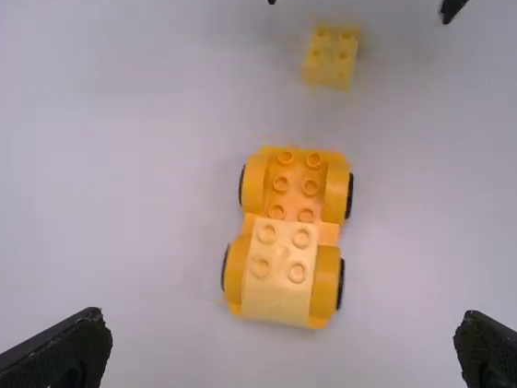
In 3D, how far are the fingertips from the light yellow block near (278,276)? 70 millimeters
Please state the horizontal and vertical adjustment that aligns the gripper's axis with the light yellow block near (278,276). left: 1 millimeter, down: 31 millimeters
